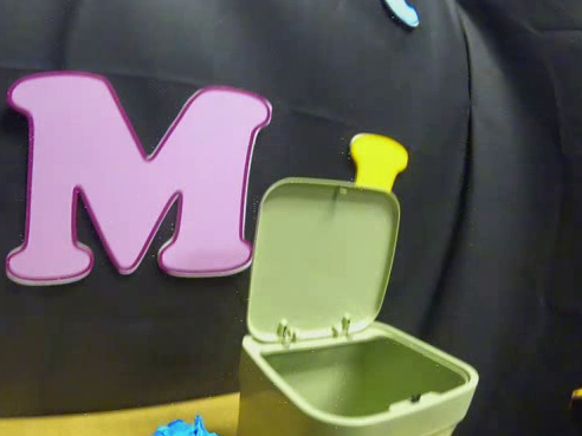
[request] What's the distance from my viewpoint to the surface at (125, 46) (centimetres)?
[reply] About 40 centimetres.
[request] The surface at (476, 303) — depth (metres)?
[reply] About 0.89 metres.
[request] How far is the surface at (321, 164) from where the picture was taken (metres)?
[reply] About 0.61 metres.
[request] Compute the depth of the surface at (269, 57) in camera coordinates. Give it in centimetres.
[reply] About 53 centimetres.
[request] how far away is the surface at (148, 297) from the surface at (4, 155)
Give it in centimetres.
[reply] About 30 centimetres.
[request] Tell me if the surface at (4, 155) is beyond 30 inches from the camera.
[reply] No.
